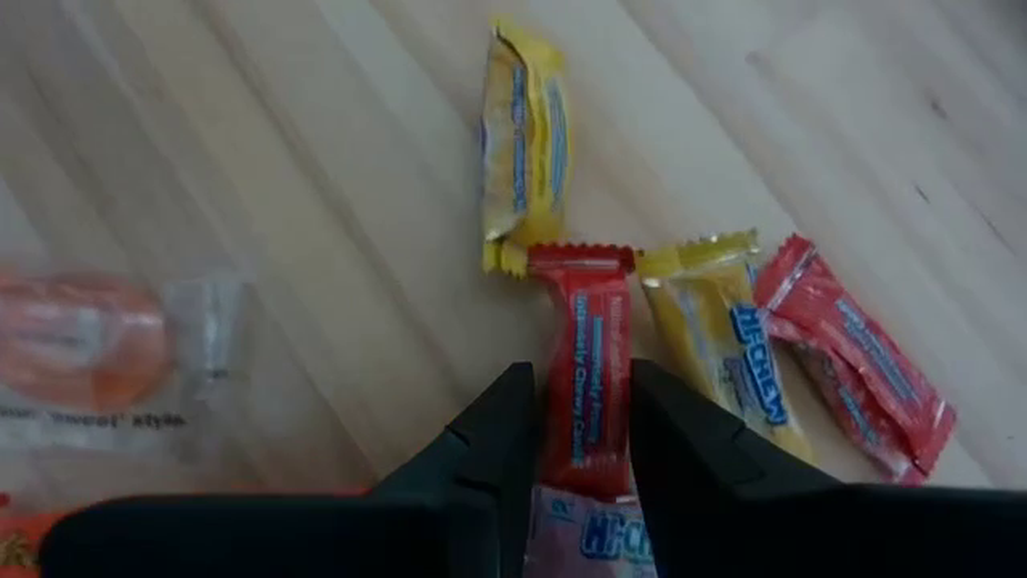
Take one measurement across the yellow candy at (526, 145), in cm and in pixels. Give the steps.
Real span ≈ 1.9 cm
Edge pixels: (483, 145), (570, 145)
Span in pixels = 570 - 483 = 87 px
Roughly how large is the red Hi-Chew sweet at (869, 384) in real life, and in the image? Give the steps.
Real span ≈ 6.1 cm
Edge pixels: (767, 265), (935, 462)
Span in pixels = √((935 - 767)² + (462 - 265)²) = 259 px
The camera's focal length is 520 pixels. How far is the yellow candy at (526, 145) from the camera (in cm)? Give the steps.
Depth = focal length · real span / span in pixels = 520 · 1.9 / 87 = 11.4 cm
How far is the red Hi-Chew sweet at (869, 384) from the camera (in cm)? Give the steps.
Depth = focal length · real span / span in pixels = 520 · 6.1 / 259 = 12.2 cm
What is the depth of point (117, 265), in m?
0.101
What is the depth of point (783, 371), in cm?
12.2
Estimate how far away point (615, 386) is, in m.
0.097
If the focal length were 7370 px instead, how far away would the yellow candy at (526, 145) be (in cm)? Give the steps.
Depth = focal length · real span / span in pixels = 7370 · 1.9 / 87 = 161.0 cm
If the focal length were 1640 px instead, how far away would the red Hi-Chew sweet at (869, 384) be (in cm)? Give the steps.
Depth = focal length · real span / span in pixels = 1640 · 6.1 / 259 = 38.6 cm
